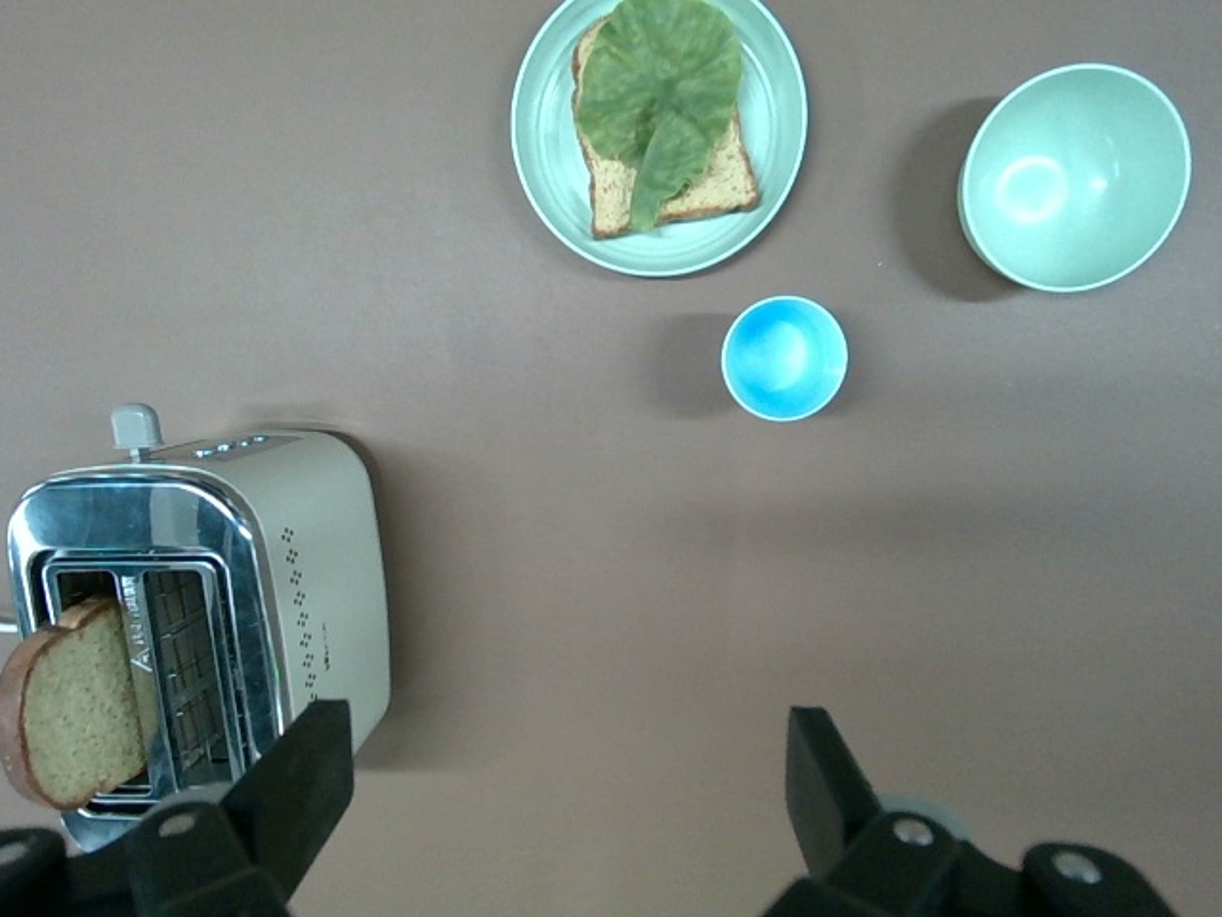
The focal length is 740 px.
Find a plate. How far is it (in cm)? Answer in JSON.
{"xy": [548, 161], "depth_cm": 51.3}
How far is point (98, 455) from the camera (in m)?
0.59
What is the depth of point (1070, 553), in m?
0.55
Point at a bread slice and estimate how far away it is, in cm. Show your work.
Pixel: (69, 721)
Endpoints: (52, 625), (80, 805)
Size in the image = sqrt((80 - 52)**2 + (805 - 625)**2) = 182 px
Real size ~ 10.2 cm
Distance from the camera = focal length * real size / size in the image = 740 * 10.2 / 182 = 41.5 cm
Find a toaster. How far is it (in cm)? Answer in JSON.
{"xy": [235, 549], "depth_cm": 40.2}
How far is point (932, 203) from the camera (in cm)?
51.2
